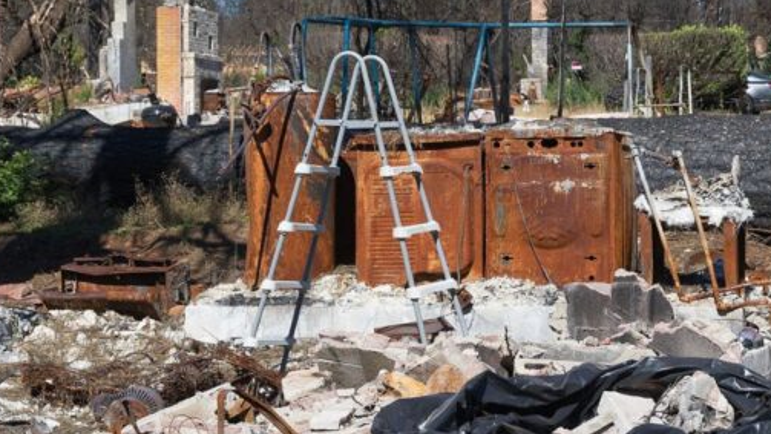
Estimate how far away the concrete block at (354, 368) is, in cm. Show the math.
Endpoints: (315, 362), (394, 366)
Real size: about 36.9 cm
Size in pixels = sqrt((394 - 315)^2 + (366 - 362)^2) = 79 px
Focal length: about 1450 px
Depth = focal length * real size / size in pixels = 1450 * 36.9 / 79 = 677.3 cm
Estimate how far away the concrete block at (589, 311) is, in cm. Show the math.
Endpoints: (592, 282), (592, 338)
Real size: about 29.7 cm
Size in pixels = 338 - 282 = 56 px
Depth = focal length * real size / size in pixels = 1450 * 29.7 / 56 = 769.0 cm
